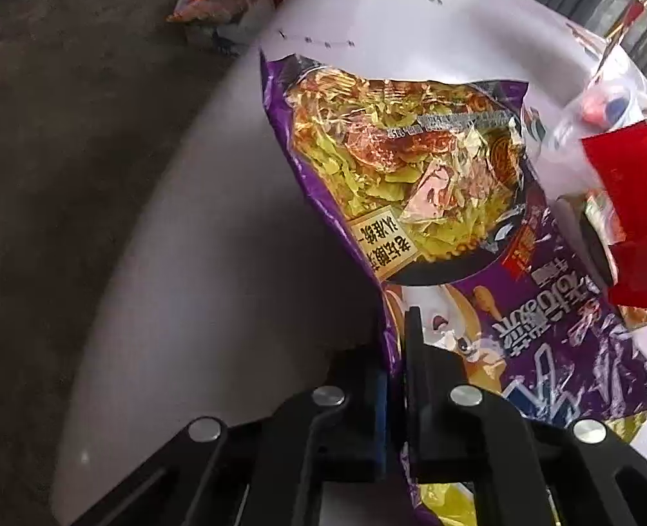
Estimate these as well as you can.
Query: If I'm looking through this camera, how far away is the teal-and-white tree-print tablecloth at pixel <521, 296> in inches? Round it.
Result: not visible
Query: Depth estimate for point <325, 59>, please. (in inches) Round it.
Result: around 9 inches
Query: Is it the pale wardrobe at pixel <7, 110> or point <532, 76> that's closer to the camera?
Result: can't see any pale wardrobe
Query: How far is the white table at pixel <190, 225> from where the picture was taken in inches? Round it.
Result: around 6 inches
